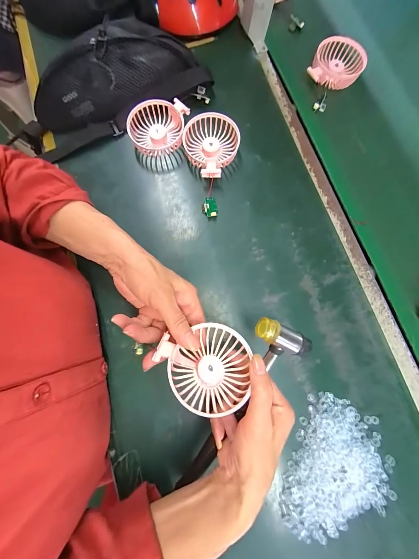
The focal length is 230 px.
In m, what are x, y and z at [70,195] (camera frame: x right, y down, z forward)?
(-0.165, -0.102, 0.263)

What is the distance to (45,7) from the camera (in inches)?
14.74

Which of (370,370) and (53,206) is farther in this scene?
(370,370)

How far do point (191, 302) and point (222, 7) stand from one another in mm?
536

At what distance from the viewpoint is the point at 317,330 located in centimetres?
34.4

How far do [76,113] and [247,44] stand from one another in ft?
1.09

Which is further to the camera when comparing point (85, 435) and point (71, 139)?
point (71, 139)

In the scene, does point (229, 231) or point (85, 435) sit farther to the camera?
point (229, 231)

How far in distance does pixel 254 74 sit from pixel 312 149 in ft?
0.57

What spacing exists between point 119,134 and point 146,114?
5.6 centimetres

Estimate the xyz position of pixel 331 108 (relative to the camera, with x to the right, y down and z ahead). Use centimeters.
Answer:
(22.1, -31.4, 39.7)

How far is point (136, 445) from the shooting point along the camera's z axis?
0.32 metres

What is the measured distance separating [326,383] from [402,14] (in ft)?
2.64

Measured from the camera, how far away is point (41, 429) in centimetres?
21.0

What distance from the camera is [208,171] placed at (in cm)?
33.9

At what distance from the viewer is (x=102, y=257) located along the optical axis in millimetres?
260

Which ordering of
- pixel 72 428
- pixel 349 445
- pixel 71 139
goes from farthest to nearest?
pixel 71 139 → pixel 349 445 → pixel 72 428

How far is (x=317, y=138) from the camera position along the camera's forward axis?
405mm

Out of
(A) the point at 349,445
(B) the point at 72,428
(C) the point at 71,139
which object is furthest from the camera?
(C) the point at 71,139

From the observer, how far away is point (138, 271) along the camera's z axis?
232 mm

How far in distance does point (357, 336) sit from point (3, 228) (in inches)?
18.68

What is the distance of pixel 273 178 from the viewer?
0.37 metres

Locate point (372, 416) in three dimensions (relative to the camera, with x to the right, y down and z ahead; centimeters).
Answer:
(22.1, 18.1, 33.6)
